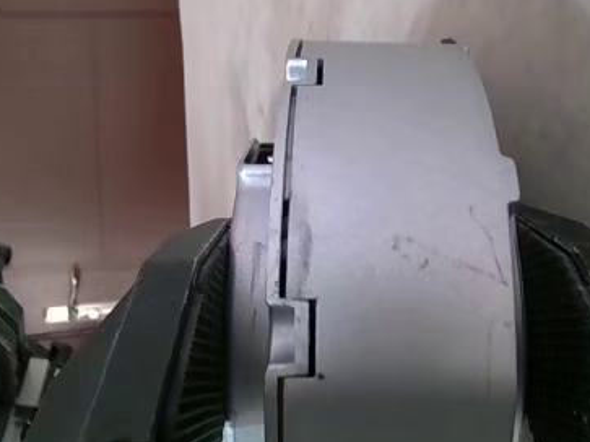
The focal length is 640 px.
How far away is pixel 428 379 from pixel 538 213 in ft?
0.105

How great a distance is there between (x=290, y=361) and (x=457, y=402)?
0.020m

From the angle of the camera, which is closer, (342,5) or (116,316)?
(116,316)

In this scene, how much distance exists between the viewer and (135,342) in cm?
6.8

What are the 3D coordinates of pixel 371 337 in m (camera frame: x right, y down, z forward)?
(0.009, 0.013, 0.074)

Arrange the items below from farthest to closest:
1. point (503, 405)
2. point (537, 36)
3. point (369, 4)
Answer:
point (369, 4)
point (537, 36)
point (503, 405)

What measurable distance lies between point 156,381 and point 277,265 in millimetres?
20

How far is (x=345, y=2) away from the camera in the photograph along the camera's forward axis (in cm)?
19.8

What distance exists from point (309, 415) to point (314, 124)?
39 mm

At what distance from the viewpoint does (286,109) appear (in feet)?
0.302

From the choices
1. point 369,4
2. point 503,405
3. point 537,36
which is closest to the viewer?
point 503,405

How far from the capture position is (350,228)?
0.260ft

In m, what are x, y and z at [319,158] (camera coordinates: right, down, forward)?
(0.003, -0.008, 0.086)

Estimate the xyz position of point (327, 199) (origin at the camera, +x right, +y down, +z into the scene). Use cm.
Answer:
(0.4, -0.3, 8.1)

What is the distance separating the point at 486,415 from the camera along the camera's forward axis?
0.242 feet

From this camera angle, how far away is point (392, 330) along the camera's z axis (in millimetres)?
75

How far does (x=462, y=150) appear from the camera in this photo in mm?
87

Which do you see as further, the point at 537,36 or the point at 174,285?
the point at 537,36

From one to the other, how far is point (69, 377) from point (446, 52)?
0.240 ft

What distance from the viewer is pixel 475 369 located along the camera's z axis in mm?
74

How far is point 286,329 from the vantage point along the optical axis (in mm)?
76

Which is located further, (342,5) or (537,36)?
(342,5)

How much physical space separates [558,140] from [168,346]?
0.068 meters
